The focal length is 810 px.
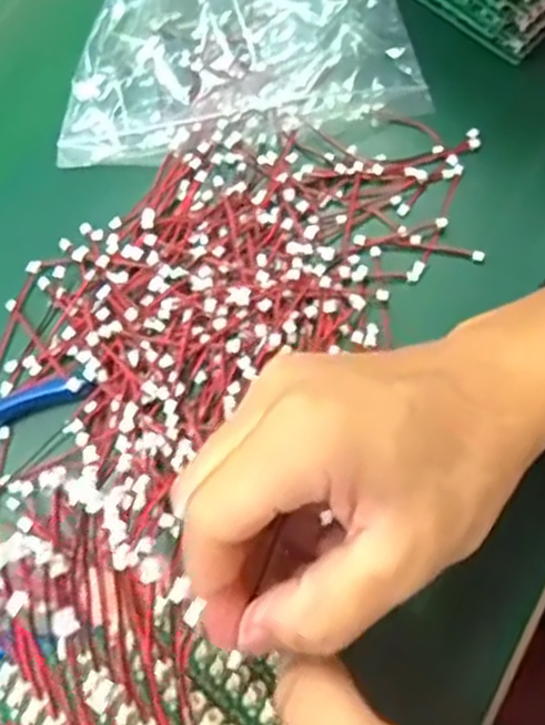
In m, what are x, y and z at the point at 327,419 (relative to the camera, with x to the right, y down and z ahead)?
(0.015, 0.014, 0.224)

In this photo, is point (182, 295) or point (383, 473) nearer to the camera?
point (383, 473)

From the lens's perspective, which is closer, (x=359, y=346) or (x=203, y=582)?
(x=203, y=582)

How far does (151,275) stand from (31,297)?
0.177 ft

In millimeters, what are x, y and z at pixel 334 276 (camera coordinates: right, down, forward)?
(27, -38, 353)

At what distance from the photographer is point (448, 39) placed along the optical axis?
0.386 metres

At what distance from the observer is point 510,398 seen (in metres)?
0.246

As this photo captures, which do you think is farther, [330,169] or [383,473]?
[330,169]

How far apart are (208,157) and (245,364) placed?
10.1cm

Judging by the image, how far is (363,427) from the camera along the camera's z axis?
225 mm

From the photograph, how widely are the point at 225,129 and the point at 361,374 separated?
0.612 ft

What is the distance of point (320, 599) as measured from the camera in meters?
0.237

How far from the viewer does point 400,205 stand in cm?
36.4

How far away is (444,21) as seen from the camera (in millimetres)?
381

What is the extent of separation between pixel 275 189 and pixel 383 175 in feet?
0.166

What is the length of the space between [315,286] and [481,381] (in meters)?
0.120

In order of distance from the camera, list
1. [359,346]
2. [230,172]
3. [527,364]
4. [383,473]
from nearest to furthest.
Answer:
[383,473] → [527,364] → [359,346] → [230,172]

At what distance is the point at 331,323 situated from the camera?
348mm

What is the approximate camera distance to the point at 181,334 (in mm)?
351

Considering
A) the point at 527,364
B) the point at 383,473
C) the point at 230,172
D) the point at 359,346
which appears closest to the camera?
the point at 383,473

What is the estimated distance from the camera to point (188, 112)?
1.259 feet

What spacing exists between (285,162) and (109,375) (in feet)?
0.401

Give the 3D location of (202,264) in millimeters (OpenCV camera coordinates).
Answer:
(-30, -44, 356)
